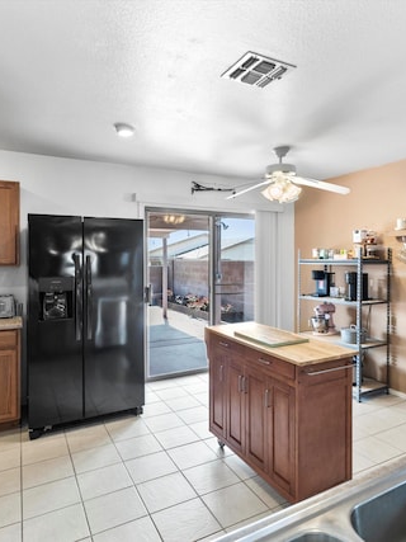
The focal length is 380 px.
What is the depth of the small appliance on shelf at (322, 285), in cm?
459.4
